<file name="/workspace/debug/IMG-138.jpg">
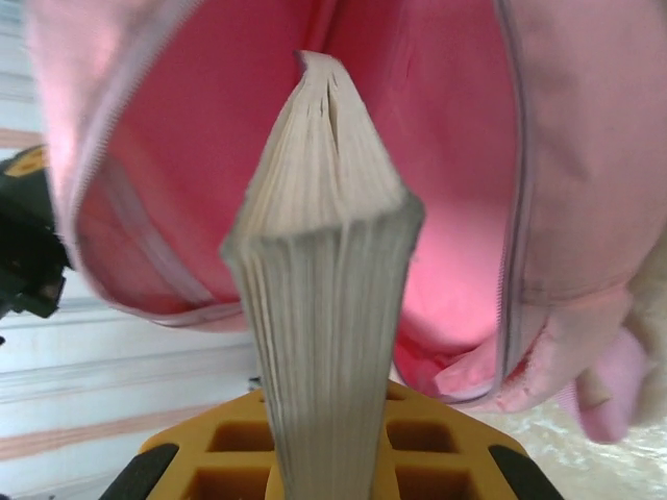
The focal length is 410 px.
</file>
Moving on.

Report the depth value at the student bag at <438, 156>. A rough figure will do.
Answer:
0.27 meters, roughly.
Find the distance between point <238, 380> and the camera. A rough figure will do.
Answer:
0.84 meters from the camera.
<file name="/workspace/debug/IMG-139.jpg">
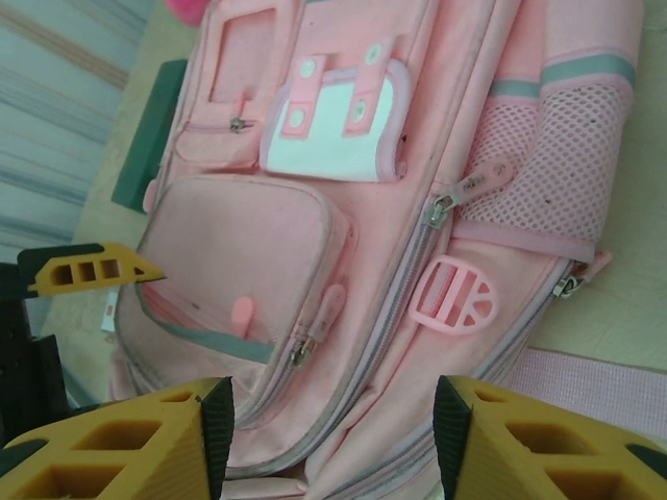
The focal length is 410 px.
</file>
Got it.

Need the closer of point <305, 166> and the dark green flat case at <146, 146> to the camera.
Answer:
Point <305, 166>, it seems.
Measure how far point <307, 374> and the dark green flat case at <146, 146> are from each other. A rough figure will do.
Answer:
They're about 0.41 meters apart.
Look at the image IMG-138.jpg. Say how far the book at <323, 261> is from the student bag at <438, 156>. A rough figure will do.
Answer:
They're about 0.25 meters apart.
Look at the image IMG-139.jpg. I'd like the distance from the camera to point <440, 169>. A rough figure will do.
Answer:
The camera is 0.21 meters from point <440, 169>.
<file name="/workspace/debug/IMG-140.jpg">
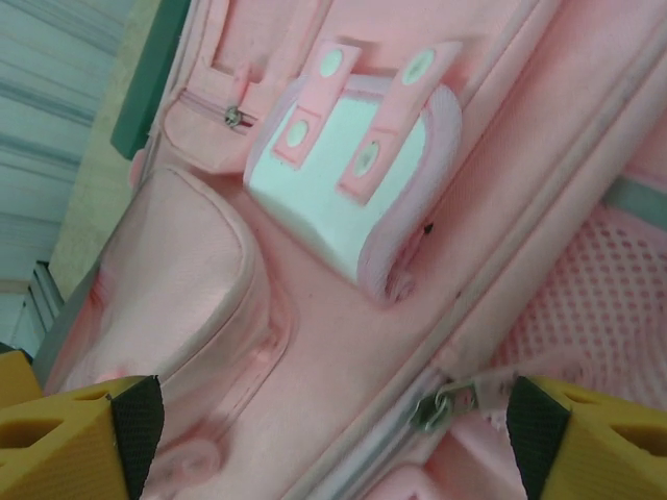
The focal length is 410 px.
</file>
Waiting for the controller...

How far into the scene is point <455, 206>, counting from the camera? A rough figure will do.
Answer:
Approximately 0.12 meters.
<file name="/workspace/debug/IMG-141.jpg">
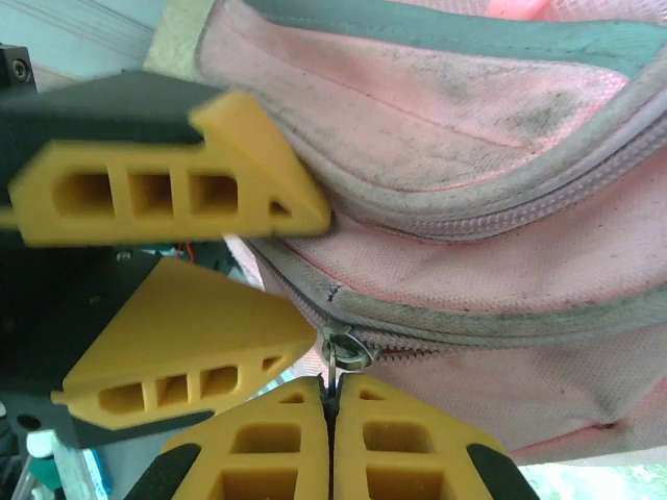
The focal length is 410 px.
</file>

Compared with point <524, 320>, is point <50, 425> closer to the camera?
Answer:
no
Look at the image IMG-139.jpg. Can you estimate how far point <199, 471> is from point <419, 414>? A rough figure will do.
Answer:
Around 0.13 meters, point to point.
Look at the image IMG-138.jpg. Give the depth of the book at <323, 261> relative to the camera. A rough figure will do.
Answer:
Roughly 0.05 meters.
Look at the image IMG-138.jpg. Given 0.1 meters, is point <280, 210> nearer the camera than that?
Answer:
yes
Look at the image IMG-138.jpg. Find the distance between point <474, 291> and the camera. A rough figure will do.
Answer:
Looks like 0.27 meters.
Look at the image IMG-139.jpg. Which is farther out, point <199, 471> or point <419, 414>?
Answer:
Point <419, 414> is further.
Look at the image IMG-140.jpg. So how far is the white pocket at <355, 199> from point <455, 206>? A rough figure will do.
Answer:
~0.03 meters
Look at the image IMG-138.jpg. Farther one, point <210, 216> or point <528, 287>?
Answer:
Point <210, 216> is more distant.
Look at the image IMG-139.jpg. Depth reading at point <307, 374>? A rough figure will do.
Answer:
About 0.21 meters from the camera.
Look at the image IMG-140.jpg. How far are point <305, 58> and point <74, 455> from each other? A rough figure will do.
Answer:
roughly 0.18 meters
